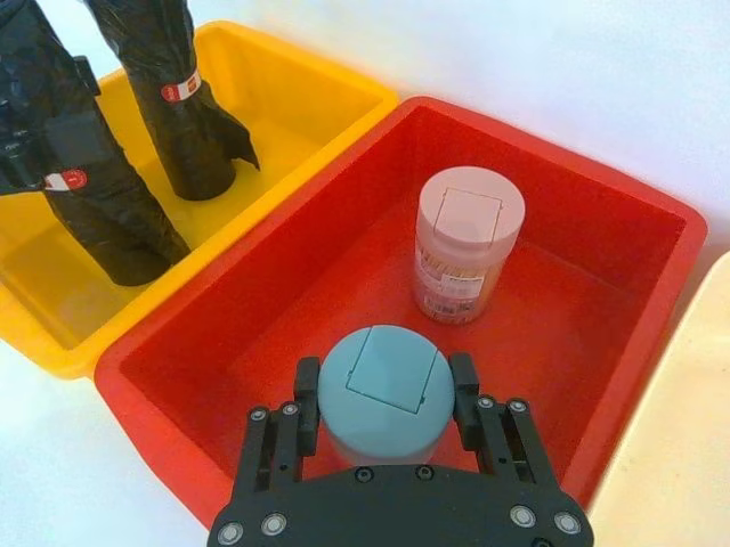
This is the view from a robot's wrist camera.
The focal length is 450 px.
Prompt: What is the depth value of the blue-lidded jar at (x=384, y=382)? In cm, please. Round it. Don't use digits.
Response: fifteen centimetres

Prompt: If you measured from the camera, would the red bin at (x=639, y=228) or the spot at pixel (x=256, y=468) be closer?
Response: the spot at pixel (x=256, y=468)

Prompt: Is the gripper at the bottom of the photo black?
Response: Yes, it's black.

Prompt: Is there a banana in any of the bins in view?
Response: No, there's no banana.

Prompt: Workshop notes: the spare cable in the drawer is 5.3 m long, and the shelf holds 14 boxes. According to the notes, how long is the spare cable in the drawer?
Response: 5.3 m

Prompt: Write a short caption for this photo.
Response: Gripper holding a lidded container over a bin

